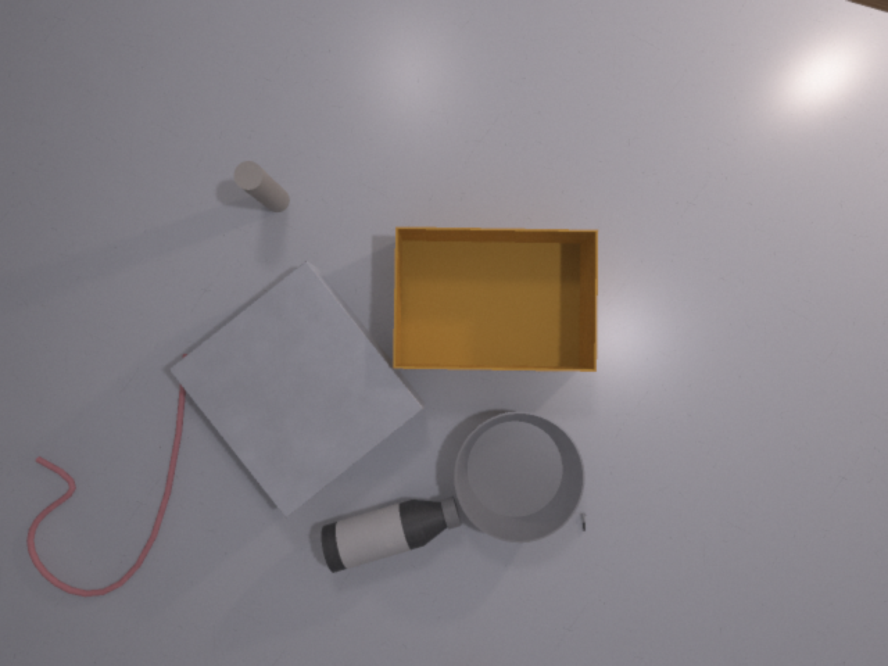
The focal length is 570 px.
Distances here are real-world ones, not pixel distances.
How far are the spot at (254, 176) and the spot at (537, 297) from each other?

roughly 30.1 cm

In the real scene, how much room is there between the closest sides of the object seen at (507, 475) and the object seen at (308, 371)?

roughly 5.2 cm

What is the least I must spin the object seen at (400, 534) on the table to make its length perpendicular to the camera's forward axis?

roughly 16 deg

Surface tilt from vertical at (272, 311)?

roughly 90 deg

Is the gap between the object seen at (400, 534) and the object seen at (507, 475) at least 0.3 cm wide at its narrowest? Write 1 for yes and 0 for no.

1

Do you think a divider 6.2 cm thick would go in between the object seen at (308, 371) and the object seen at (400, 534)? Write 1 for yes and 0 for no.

0

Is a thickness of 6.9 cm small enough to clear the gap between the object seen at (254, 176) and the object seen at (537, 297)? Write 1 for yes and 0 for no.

1

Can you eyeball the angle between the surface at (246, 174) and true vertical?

roughly 90 deg

